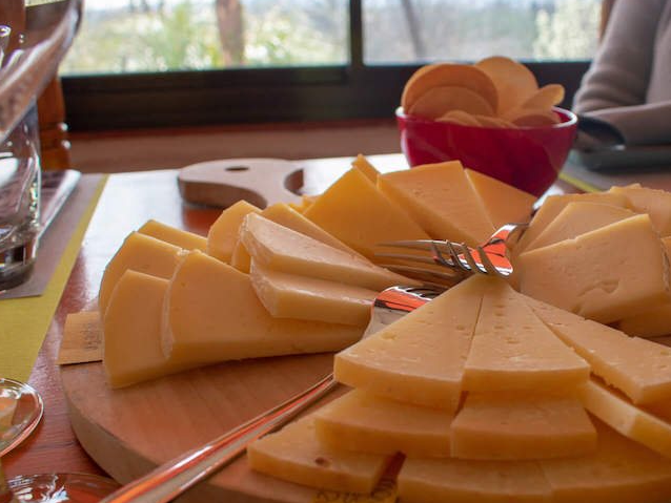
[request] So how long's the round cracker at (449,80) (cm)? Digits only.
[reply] 5.8
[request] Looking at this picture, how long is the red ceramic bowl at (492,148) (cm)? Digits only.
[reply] 10.6
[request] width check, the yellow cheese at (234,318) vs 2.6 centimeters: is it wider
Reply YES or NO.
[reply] YES
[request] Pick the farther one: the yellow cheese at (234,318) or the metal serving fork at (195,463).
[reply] yellow cheese
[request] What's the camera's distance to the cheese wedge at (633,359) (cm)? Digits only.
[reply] 37.3
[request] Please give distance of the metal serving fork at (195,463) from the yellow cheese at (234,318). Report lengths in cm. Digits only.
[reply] 9.6
